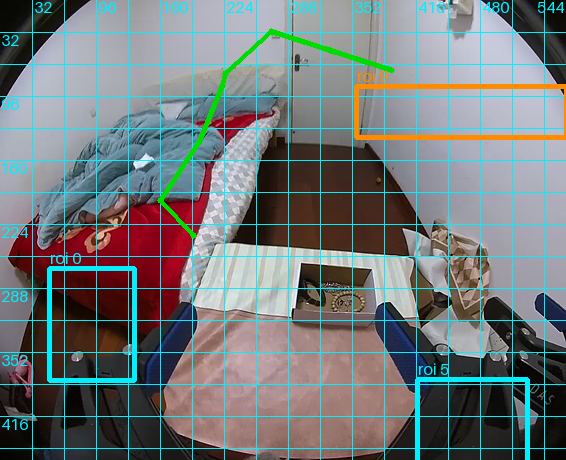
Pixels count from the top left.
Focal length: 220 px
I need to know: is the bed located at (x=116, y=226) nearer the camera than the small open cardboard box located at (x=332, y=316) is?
No

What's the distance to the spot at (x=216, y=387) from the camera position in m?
0.345

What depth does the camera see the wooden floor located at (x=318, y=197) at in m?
1.524

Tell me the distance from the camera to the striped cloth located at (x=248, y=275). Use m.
0.540

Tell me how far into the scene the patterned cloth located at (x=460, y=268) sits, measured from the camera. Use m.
0.720

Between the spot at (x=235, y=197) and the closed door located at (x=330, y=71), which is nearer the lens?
spot at (x=235, y=197)

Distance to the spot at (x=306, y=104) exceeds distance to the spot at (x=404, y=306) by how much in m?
1.453

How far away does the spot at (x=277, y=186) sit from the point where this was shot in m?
1.624

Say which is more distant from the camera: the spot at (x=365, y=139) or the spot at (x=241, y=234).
spot at (x=365, y=139)

